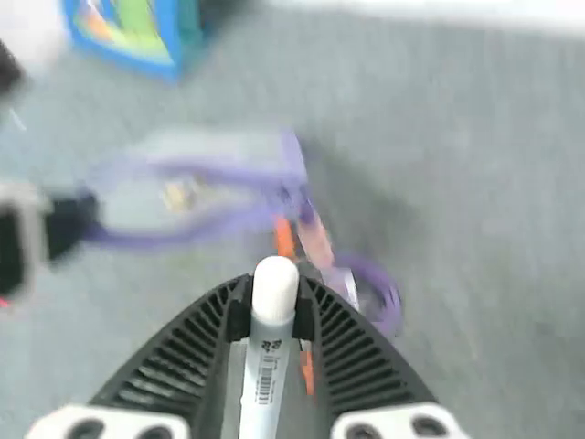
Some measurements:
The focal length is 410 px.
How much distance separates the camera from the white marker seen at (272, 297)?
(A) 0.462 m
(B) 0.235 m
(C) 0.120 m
(C)
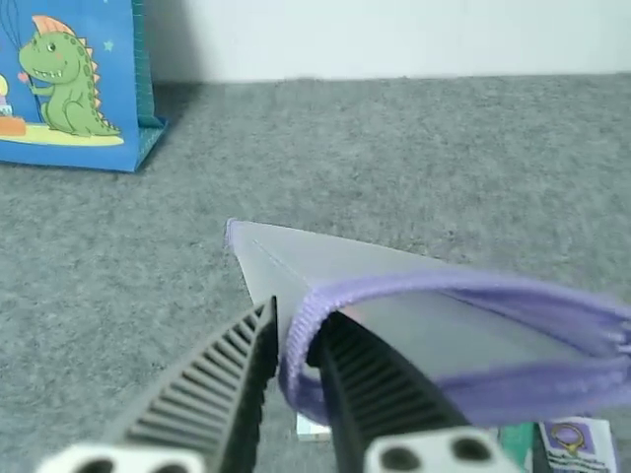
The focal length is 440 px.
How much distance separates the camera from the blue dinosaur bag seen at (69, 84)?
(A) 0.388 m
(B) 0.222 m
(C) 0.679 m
(A)
